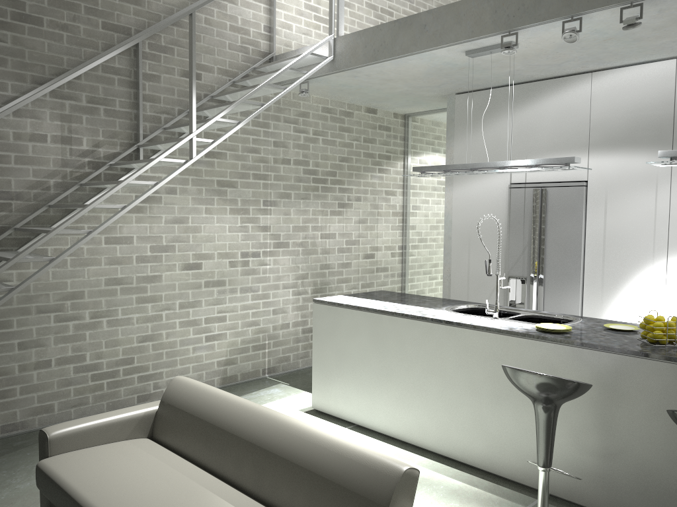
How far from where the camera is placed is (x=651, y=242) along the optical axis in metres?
4.86

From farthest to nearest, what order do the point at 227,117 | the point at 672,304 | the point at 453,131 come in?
the point at 453,131
the point at 227,117
the point at 672,304

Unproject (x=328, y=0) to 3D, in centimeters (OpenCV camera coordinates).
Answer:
(-11, -278, 645)

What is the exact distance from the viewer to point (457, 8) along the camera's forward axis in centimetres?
437

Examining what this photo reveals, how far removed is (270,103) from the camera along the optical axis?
4829 millimetres

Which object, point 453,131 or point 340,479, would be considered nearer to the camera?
point 340,479

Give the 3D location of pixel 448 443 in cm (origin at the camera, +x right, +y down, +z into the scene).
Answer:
(77, 132, 408)

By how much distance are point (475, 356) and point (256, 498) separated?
5.92 feet

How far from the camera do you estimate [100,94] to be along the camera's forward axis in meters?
4.77

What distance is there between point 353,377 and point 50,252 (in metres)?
2.57

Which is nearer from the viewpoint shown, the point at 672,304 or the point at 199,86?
the point at 672,304

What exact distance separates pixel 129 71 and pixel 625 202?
434cm

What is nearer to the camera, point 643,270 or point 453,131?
point 643,270

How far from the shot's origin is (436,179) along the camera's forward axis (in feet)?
23.5

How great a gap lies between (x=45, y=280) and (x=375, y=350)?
2617mm

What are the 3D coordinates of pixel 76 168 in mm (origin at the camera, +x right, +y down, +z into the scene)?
(-2085, -676, 4663)

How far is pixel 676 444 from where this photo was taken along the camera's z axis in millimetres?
3052

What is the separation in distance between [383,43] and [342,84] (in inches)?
40.1

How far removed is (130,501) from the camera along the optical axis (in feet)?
8.49

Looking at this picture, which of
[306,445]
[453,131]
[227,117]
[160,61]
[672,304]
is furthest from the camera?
[453,131]

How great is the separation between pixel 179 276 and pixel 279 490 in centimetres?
310

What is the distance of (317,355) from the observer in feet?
16.5

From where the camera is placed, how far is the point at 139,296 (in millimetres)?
5095
